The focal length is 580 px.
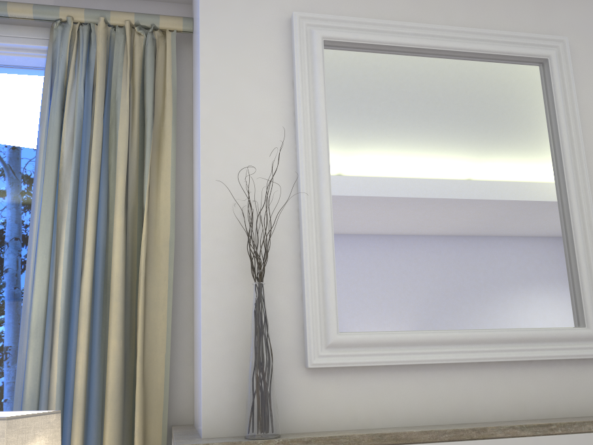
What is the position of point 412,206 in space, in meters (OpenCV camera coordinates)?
(0.31, -0.04, 1.54)

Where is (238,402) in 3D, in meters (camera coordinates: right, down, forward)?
(-0.13, 0.42, 1.33)

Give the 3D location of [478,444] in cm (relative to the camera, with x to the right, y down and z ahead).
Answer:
(42, 51, 132)

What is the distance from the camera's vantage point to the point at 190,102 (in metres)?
1.90

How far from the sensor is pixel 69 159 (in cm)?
169

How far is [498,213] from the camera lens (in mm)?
1593

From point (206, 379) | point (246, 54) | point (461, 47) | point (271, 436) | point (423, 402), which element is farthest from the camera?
point (461, 47)

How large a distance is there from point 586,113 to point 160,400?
1.49 meters

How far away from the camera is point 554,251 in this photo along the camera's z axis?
5.26 ft

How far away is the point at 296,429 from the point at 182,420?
460 millimetres

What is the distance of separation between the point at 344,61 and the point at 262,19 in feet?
0.81

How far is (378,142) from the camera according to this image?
61.6 inches

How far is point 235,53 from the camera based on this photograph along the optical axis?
1.55 metres

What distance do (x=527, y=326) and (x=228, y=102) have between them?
3.21 ft

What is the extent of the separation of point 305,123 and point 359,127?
152mm

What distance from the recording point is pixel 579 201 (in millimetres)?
1643

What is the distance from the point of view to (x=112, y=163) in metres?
1.71

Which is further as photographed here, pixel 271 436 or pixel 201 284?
pixel 201 284

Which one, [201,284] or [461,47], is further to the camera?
[461,47]

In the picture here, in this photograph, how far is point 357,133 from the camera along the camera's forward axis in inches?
61.3

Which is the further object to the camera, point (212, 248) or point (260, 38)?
point (260, 38)

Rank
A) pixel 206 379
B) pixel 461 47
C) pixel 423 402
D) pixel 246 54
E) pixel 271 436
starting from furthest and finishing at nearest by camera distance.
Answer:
1. pixel 461 47
2. pixel 246 54
3. pixel 423 402
4. pixel 206 379
5. pixel 271 436

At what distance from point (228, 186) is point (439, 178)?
0.57 metres
